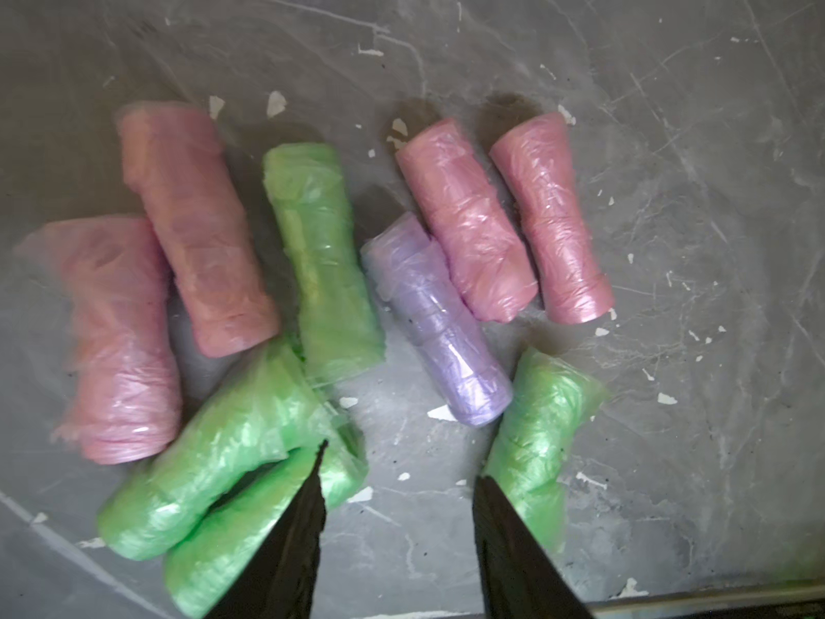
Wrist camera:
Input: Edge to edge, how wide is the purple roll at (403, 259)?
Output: 0.033 metres
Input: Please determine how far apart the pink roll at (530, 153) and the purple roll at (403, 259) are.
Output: 0.081 metres
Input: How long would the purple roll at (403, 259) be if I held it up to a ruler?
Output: 0.106 metres
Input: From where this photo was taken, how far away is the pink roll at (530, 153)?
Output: 0.172 metres
